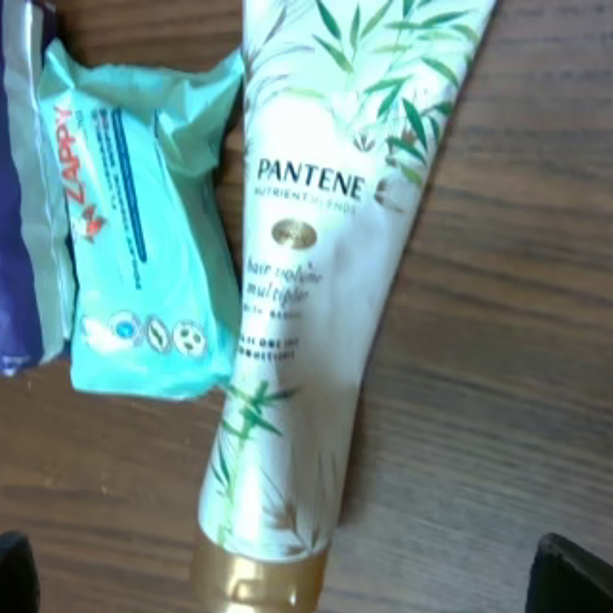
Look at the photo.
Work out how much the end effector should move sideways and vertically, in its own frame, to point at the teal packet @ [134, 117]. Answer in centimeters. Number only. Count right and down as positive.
(-4.6, -5.4)

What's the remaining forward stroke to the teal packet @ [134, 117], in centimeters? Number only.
13.3

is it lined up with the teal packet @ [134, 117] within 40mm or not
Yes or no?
no

